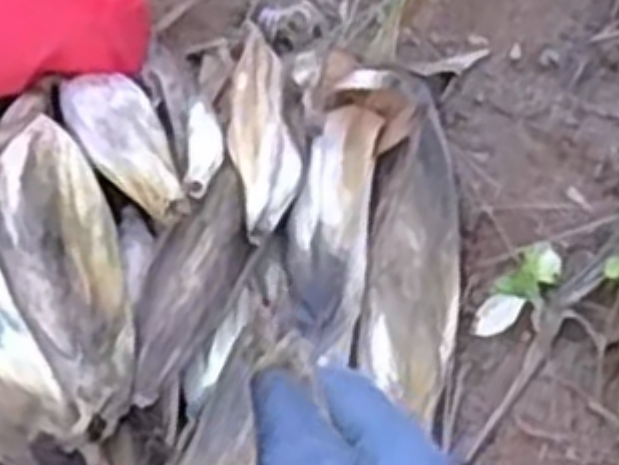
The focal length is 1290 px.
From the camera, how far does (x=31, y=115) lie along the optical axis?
943 mm

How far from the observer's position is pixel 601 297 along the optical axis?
87.5 cm

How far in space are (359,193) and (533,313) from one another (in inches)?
5.65

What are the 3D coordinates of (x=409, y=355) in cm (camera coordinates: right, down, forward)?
(6.6, 8.1, 85.0)

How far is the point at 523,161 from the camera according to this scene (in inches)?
37.73

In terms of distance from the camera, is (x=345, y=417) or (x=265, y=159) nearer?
(x=345, y=417)

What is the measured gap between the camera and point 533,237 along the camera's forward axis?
914 millimetres

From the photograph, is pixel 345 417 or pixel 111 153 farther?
pixel 111 153

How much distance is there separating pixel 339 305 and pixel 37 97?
29.8 cm

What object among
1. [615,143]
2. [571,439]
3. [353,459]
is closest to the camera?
[353,459]

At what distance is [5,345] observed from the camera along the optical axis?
0.804 metres

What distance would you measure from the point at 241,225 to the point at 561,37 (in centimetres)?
33.5

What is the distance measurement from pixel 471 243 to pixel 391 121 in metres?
0.107

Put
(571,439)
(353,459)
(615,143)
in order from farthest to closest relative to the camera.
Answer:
1. (615,143)
2. (571,439)
3. (353,459)

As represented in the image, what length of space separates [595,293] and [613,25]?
0.829 ft

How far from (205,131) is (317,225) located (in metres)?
0.101

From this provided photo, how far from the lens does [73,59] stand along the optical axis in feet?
3.110

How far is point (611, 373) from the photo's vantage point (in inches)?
33.29

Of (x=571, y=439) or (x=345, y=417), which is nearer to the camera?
(x=345, y=417)

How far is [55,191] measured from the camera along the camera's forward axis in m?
0.856

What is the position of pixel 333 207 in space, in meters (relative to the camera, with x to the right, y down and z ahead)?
(0.016, -0.017, 0.868)

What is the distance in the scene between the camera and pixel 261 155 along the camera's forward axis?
2.821 feet

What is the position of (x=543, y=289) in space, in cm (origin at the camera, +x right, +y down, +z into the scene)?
(15.8, 3.9, 86.7)
